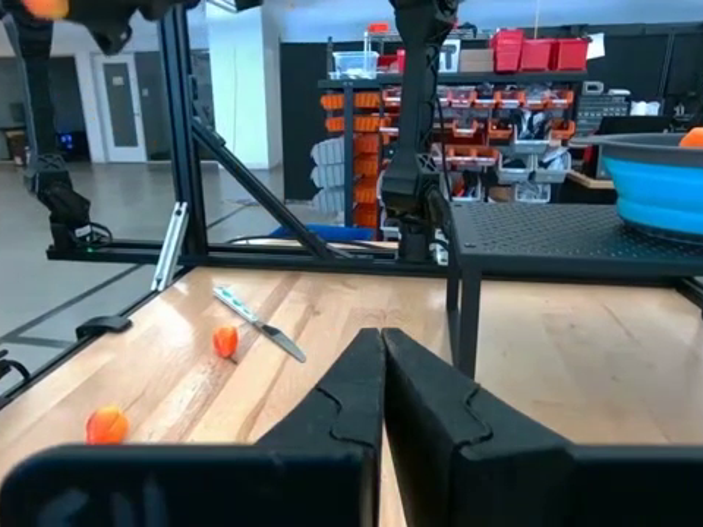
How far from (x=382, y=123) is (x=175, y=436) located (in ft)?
7.574

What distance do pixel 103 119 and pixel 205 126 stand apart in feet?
15.250

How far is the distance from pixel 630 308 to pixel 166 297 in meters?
0.620

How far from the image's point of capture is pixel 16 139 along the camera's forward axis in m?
4.613

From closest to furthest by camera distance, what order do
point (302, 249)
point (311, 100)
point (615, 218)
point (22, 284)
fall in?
point (615, 218) → point (302, 249) → point (22, 284) → point (311, 100)

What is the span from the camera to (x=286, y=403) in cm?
42.4

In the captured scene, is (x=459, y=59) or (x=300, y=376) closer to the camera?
(x=300, y=376)

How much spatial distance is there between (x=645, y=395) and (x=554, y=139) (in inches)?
76.07

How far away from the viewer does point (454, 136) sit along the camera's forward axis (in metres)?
2.272

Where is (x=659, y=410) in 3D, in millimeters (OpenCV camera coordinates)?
(267, 128, 419)

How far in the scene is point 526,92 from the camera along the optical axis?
83.82 inches

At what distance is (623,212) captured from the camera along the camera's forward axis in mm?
461

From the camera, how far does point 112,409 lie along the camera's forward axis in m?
0.369

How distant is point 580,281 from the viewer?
0.712 meters

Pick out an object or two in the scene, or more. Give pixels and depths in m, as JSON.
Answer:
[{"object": "thin silver-blue knife-like stick", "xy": [257, 322], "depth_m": 0.572}]

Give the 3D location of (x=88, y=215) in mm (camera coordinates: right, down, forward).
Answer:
(-462, -83, 807)

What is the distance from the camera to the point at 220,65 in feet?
15.034

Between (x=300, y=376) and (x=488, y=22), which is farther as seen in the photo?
(x=488, y=22)
